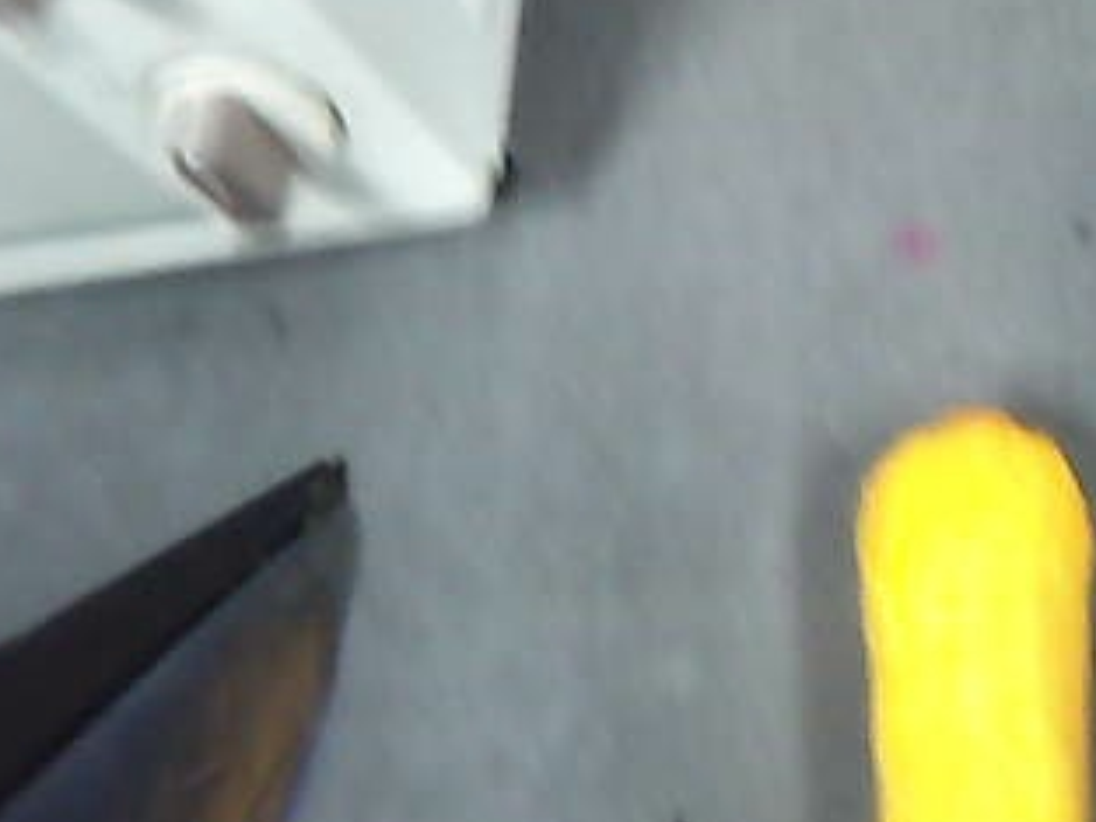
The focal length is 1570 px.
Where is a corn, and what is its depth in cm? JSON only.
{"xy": [982, 708], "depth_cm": 27.2}
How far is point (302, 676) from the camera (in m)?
0.113
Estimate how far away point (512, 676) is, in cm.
32.9
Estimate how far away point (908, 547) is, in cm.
29.0
